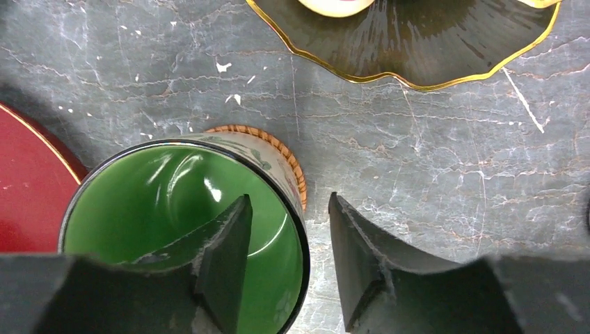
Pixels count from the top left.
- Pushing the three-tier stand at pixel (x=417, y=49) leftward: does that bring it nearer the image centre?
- yes
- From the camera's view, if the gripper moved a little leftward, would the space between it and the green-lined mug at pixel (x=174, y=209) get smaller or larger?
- smaller
